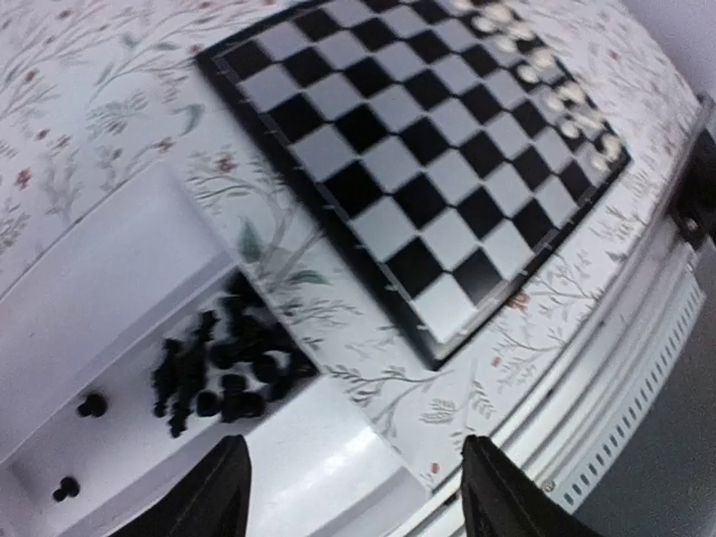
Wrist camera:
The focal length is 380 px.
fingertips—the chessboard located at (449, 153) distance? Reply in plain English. I estimate 21.5 cm.
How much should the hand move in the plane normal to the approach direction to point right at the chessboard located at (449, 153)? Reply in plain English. To center the chessboard located at (449, 153) on the tool axis, the gripper moves 6.5 cm right and 4.7 cm up.
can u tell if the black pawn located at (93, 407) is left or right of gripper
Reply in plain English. Left, that's it.
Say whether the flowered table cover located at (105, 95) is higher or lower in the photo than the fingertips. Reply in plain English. In the photo, the flowered table cover located at (105, 95) appears higher than the fingertips.
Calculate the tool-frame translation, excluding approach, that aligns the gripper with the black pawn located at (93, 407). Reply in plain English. The sideways and vertical offset from the gripper's axis to the black pawn located at (93, 407) is 17.4 cm left and 8.6 cm down.
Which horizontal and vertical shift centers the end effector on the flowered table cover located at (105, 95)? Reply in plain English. 19.7 cm left and 10.4 cm up to line up with the flowered table cover.
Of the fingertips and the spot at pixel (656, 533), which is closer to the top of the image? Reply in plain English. The fingertips are nearer the top of the image than the spot at pixel (656, 533).
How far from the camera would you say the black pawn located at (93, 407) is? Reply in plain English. It's about 20.0 cm away.
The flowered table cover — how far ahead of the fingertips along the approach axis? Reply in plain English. Roughly 20.6 cm.
